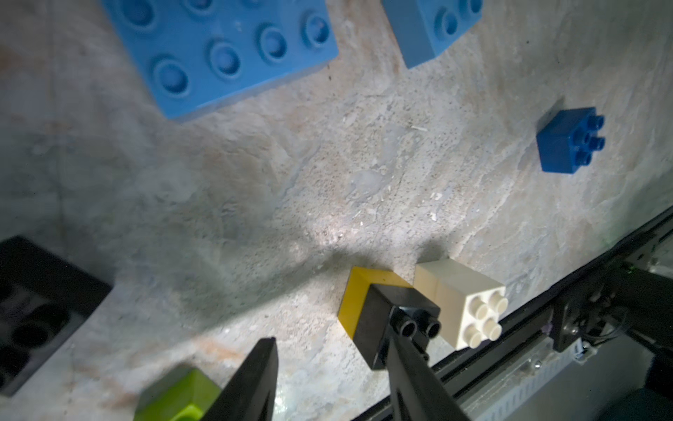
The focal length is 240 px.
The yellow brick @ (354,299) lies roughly 1.4 in from the fingertips.
